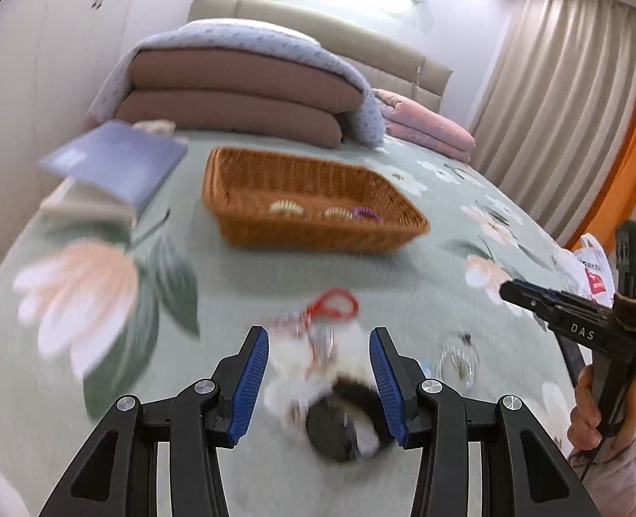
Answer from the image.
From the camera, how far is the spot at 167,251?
268 millimetres
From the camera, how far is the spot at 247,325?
233 millimetres
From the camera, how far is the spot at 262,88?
581 millimetres
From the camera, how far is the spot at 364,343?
254 millimetres
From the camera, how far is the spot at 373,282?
328 millimetres
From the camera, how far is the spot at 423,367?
248 millimetres
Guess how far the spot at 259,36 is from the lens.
500 millimetres
